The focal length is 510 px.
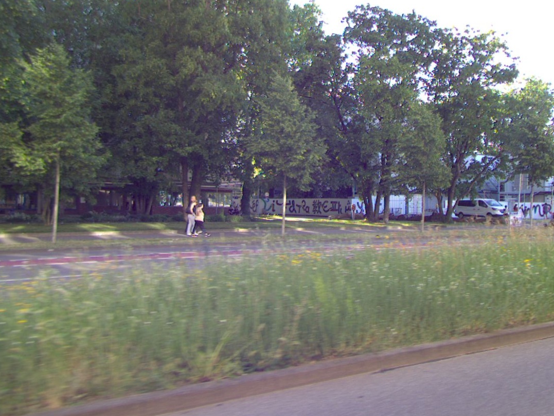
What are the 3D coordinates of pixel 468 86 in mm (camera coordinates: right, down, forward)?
(12521, -7639, 32482)

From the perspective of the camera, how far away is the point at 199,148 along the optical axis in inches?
994

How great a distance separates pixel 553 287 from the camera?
6139 millimetres

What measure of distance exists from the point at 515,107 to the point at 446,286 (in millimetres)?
34193

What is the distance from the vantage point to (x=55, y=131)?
18.9 meters

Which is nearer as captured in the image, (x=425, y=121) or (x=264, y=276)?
(x=264, y=276)

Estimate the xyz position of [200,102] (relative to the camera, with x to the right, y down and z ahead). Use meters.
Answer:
(-4.06, -5.43, 27.22)

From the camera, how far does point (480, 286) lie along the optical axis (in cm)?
543

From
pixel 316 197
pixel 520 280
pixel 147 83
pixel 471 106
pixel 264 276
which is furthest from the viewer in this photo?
pixel 316 197

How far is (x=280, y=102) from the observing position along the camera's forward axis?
2316 cm

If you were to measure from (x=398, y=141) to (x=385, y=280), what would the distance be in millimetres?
23197

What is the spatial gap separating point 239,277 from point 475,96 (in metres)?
32.0

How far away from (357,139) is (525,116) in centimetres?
1104

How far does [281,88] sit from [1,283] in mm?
16788

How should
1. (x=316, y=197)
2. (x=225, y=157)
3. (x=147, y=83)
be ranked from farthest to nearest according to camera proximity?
(x=316, y=197) → (x=225, y=157) → (x=147, y=83)

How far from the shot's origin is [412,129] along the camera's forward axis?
90.0 ft

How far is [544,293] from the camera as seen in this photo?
6.22 m

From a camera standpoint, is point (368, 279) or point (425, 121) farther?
point (425, 121)

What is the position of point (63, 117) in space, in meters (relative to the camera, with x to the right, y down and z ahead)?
(-7.53, -3.07, 18.09)

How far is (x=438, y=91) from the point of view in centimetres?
4000

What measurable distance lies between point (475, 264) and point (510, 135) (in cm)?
3034

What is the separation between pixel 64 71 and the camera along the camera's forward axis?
1881 cm

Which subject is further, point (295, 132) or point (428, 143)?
point (428, 143)
